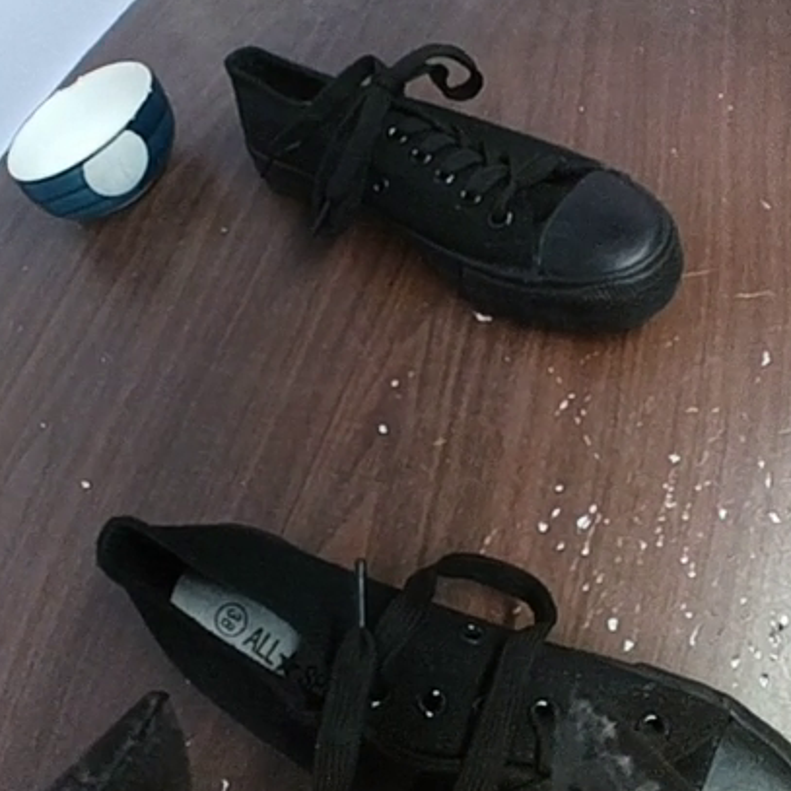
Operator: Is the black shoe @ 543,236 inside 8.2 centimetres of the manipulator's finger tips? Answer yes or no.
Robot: No
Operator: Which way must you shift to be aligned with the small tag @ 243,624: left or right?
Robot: left
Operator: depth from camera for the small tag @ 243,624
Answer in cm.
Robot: 19.5
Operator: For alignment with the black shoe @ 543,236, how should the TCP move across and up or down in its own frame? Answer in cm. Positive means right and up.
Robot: [6.8, 4.2]
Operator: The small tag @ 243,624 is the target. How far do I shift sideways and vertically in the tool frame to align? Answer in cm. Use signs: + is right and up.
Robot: [-4.0, -6.0]
